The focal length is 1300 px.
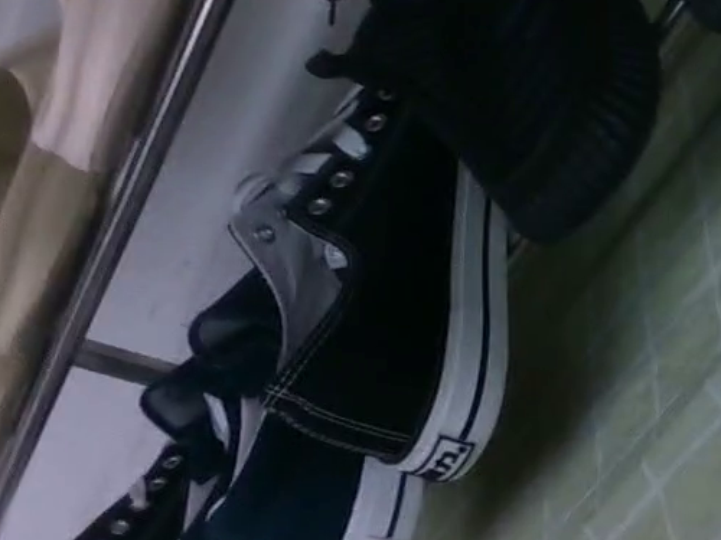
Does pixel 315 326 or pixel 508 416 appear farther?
pixel 508 416

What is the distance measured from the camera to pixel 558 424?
0.598 metres

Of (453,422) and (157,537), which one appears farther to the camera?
(157,537)

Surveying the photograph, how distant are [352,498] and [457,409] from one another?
0.241 feet

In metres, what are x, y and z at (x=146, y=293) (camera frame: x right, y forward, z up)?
(-0.119, 0.780, -0.013)

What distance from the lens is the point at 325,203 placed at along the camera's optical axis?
1.839 ft

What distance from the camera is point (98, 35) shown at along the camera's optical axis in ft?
1.771

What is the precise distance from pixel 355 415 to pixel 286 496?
0.227ft

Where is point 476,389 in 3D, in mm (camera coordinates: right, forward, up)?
(44, 507, -46)

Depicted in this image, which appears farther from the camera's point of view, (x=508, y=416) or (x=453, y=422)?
(x=508, y=416)

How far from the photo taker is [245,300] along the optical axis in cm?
65.4

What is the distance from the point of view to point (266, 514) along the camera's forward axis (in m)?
0.558

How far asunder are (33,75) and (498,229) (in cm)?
29.6

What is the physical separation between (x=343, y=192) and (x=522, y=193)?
11.9 centimetres

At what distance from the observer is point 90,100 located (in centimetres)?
56.0

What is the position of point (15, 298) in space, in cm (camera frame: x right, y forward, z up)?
(-15.3, 63.4, -1.3)

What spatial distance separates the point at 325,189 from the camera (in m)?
0.566

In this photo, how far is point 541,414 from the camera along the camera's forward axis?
620 mm

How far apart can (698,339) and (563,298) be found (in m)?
0.146

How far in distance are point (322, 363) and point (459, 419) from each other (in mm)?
56

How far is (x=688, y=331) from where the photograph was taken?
0.508 metres
